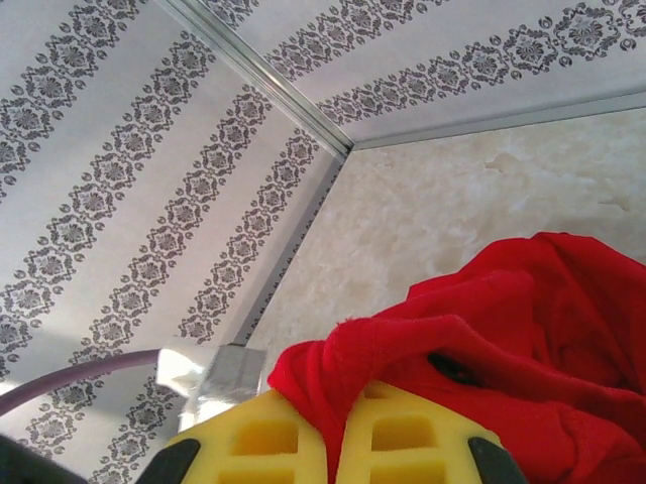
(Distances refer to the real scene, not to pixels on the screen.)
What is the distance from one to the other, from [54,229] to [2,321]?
15.6cm

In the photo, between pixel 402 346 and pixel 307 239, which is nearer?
pixel 402 346

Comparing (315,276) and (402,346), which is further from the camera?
(315,276)

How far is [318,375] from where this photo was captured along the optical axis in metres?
0.078

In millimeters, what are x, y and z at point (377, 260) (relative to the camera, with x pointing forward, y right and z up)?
(583, 79, -21)

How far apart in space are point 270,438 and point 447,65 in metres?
0.574

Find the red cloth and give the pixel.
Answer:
(545, 333)

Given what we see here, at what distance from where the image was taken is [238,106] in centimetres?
75.6

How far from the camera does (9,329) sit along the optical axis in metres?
0.603

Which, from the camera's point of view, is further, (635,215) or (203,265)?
(203,265)

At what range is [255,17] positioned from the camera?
643 millimetres

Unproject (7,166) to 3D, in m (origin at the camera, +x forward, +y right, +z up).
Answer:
(0.580, -0.467, 0.117)

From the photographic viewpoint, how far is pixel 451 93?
0.580 metres

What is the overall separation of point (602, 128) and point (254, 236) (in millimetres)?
592

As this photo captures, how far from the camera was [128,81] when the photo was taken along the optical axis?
2.137ft

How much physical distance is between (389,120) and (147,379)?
0.646m

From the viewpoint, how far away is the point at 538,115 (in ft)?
1.637

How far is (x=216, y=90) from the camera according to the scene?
72.9cm
